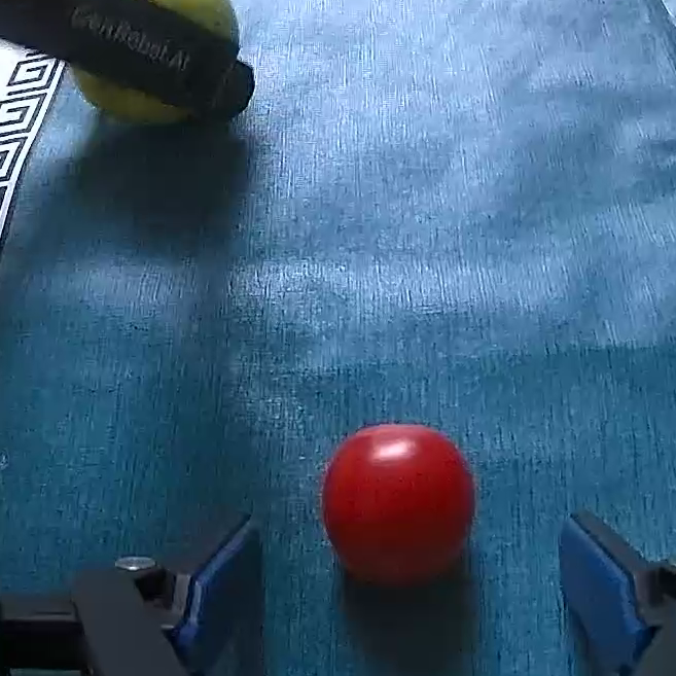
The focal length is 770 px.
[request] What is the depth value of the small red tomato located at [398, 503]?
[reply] approx. 14.8 cm
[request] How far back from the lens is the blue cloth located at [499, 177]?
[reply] approx. 22.1 cm
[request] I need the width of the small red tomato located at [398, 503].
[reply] approx. 3.1 cm
